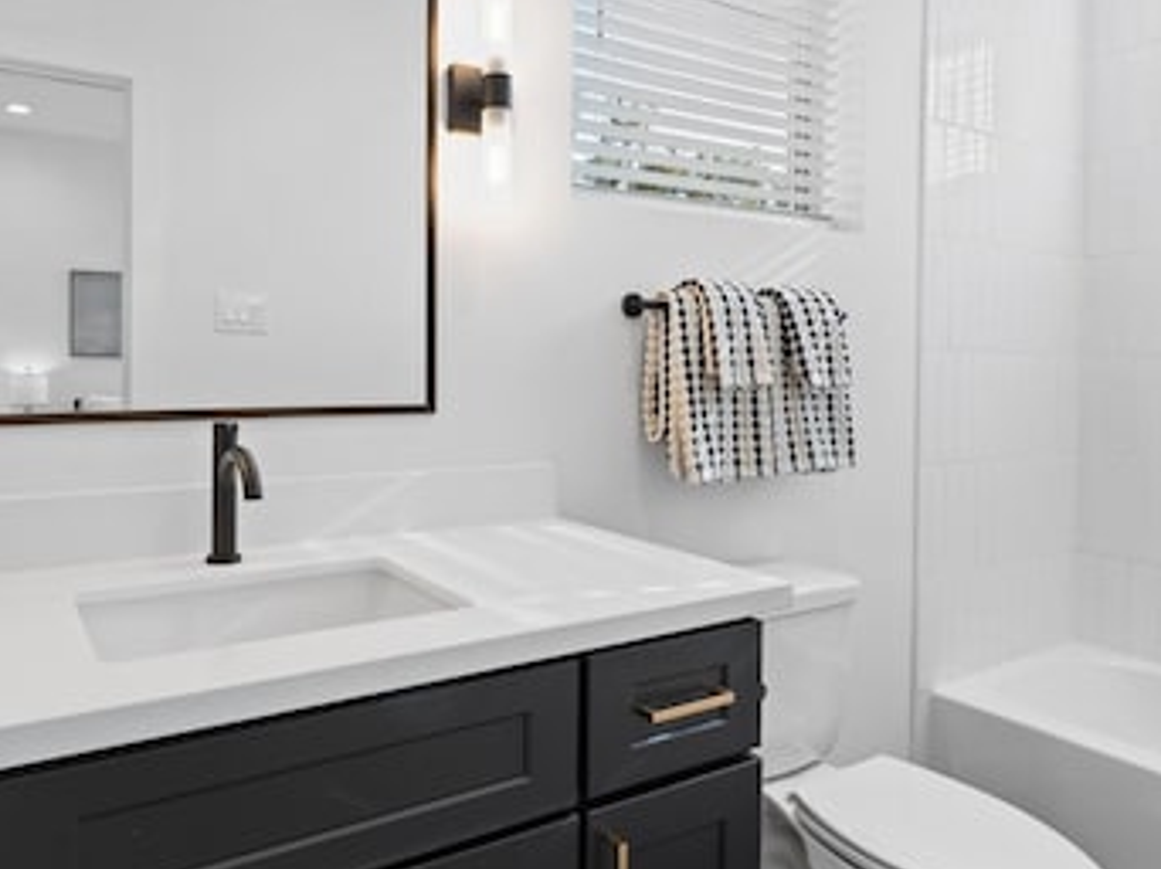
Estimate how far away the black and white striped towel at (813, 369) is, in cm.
193.9
